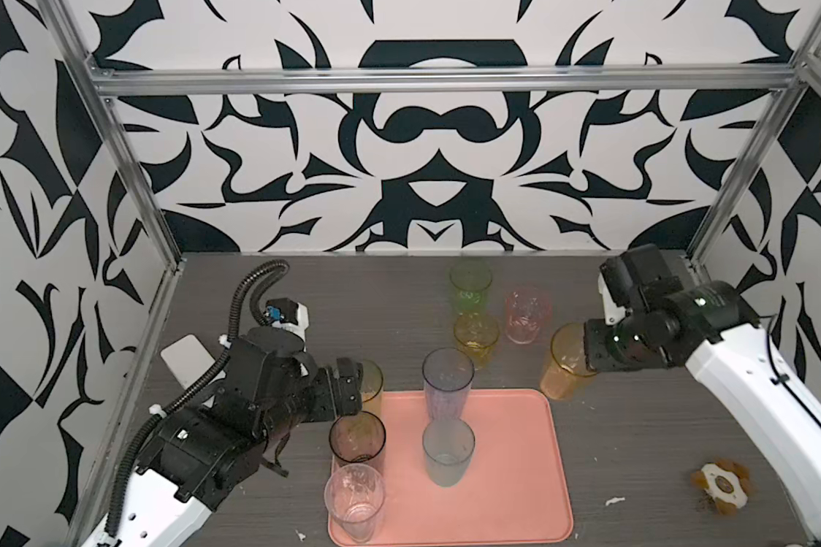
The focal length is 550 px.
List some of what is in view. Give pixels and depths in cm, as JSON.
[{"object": "clear tall glass", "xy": [355, 492], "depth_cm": 82.8}, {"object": "blue tall glass", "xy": [448, 380], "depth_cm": 86.9}, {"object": "green short glass", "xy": [471, 279], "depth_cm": 107.7}, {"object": "yellow short glass", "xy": [467, 334], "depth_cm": 102.0}]
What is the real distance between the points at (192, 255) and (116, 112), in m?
0.349
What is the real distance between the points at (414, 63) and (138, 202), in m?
0.627
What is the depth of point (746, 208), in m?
1.128
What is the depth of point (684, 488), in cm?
90.7
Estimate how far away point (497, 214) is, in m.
1.210
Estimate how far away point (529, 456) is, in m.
0.919
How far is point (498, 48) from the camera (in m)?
0.936
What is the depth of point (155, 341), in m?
1.130
